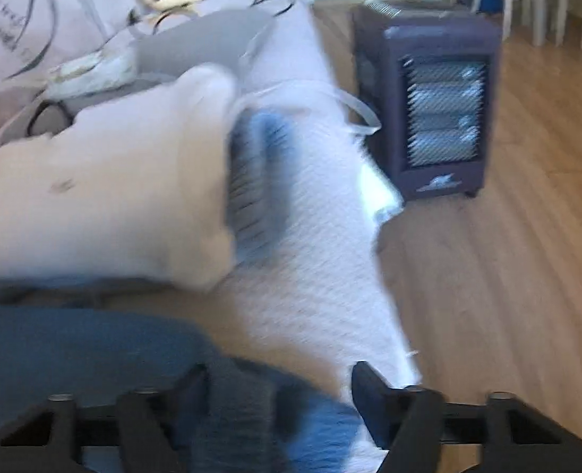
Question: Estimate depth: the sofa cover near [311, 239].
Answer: ~270 mm

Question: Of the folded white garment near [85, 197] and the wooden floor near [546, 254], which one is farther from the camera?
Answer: the wooden floor

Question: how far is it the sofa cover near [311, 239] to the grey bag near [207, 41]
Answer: ~332 mm

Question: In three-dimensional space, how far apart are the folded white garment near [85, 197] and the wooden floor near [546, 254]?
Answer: ~828 mm

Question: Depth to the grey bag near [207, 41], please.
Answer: ~453 mm

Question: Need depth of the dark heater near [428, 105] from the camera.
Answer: ~696 mm

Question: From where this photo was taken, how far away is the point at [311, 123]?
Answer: ~367 mm

